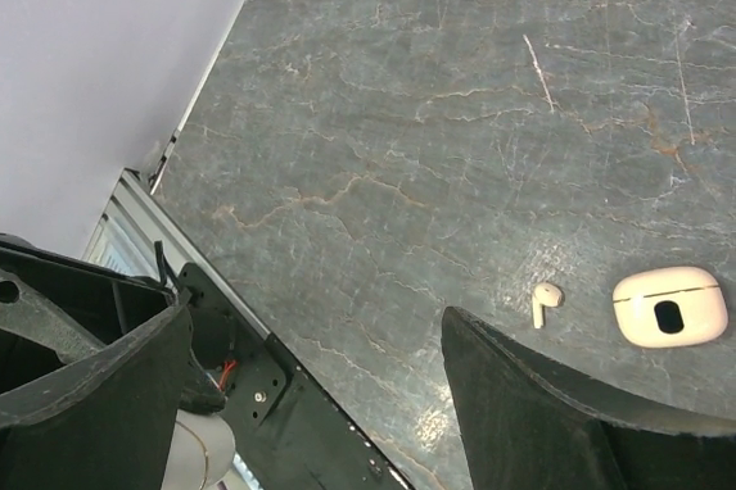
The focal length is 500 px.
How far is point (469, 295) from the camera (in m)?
0.379
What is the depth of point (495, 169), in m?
0.380
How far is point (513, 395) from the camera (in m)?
0.095
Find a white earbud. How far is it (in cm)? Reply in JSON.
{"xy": [549, 296], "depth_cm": 33.5}
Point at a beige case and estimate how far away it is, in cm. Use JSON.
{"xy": [668, 307], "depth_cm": 28.3}
